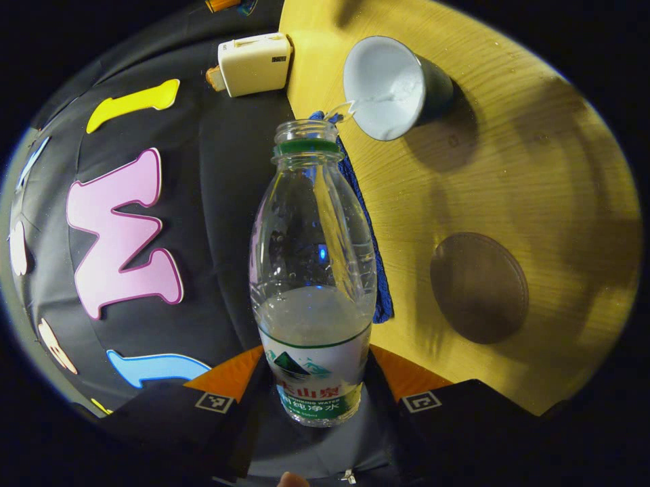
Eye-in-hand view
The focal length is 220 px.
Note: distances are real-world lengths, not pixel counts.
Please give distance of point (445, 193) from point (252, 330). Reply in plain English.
~43.9 centimeters

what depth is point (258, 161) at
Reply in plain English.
The depth is 44.4 centimeters.

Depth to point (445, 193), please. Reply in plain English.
Somewhere near 15.9 centimeters.

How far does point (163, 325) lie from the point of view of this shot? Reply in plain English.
Depth: 33.4 centimeters.

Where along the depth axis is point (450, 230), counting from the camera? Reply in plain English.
The depth is 16.7 centimeters.

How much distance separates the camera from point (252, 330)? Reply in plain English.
That's 41.2 centimeters.

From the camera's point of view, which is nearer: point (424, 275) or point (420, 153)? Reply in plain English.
Point (420, 153), by the look of it.

